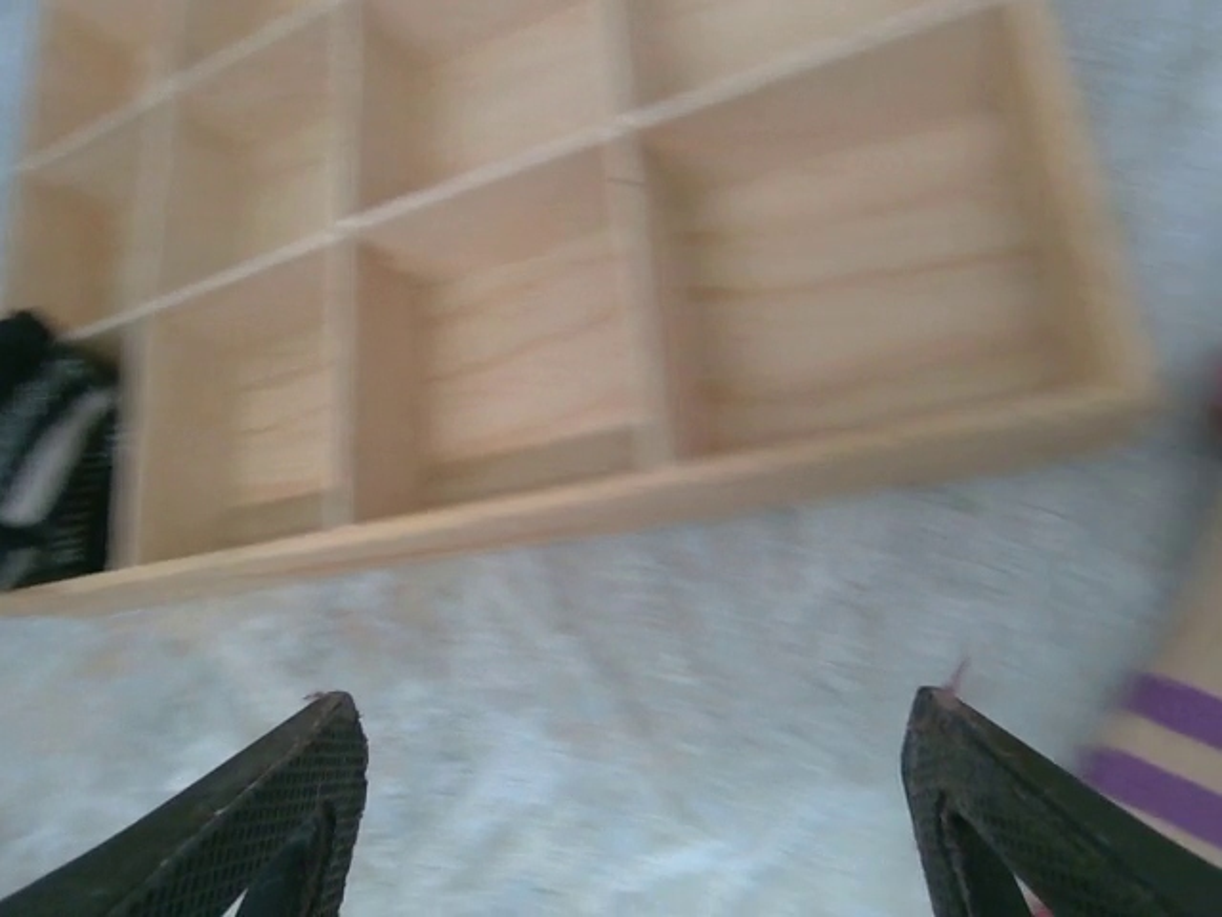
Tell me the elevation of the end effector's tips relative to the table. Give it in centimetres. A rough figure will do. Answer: 14 centimetres.
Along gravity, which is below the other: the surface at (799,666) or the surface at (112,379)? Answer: The surface at (799,666).
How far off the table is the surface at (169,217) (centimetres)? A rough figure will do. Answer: 4 centimetres.
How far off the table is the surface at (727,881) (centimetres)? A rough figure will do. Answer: 0 centimetres.
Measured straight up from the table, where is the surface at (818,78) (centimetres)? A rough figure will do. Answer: 4 centimetres.
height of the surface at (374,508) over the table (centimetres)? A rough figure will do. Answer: 4 centimetres.
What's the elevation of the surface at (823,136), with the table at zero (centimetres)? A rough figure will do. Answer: 2 centimetres.
